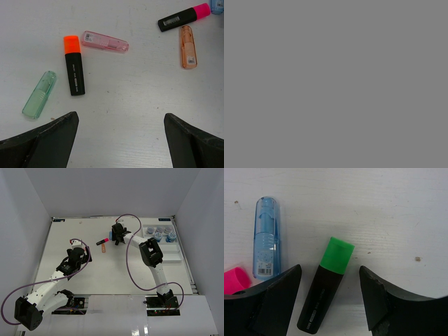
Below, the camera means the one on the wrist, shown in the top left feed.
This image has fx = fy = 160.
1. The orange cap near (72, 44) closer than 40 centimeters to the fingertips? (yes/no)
yes
